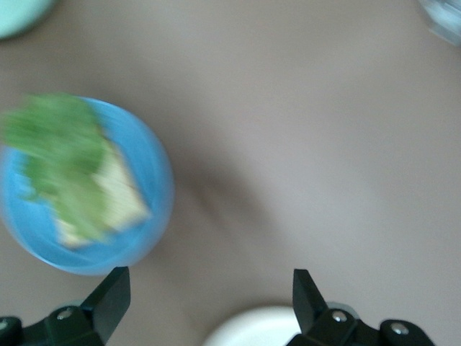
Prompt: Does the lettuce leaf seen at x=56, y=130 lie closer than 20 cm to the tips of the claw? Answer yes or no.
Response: no

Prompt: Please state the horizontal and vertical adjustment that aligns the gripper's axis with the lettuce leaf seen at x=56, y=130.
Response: left: 17.7 cm, up: 9.1 cm

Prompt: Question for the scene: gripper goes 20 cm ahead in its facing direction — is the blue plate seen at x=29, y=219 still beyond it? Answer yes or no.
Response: no

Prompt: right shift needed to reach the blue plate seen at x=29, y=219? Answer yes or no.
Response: no

